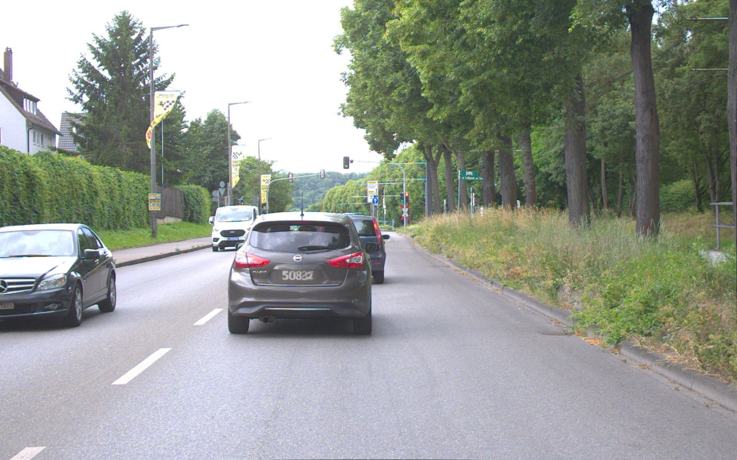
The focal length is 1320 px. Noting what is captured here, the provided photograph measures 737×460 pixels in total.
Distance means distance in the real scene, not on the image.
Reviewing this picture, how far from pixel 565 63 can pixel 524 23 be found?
501cm

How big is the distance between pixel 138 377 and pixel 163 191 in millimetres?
64072

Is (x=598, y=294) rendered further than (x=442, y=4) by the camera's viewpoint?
No

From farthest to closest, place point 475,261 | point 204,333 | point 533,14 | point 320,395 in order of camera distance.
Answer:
point 475,261
point 533,14
point 204,333
point 320,395

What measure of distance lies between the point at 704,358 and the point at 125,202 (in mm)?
54430

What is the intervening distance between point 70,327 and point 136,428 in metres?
9.19

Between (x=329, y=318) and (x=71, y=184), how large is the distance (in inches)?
1549

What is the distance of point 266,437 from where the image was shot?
8.95 meters

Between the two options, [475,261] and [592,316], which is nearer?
[592,316]

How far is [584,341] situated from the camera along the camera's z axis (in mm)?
15847

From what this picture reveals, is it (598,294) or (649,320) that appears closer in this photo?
(649,320)

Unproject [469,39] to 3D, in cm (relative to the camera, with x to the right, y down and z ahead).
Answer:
(276, -494, 3510)

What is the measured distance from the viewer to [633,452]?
852cm

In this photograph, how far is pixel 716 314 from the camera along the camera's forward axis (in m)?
11.9

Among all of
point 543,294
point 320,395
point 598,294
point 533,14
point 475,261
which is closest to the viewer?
point 320,395

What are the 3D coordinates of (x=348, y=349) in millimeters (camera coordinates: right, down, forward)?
(-194, 1381, 14730)

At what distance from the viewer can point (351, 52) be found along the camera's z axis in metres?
51.5

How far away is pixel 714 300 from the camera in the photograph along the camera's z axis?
12.2 meters

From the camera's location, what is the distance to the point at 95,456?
27.1 feet

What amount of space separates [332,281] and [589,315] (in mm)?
4144

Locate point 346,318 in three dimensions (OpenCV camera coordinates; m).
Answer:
(-0.22, 1.08, 15.33)

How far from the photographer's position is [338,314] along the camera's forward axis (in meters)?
15.3

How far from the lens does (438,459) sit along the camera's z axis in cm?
824
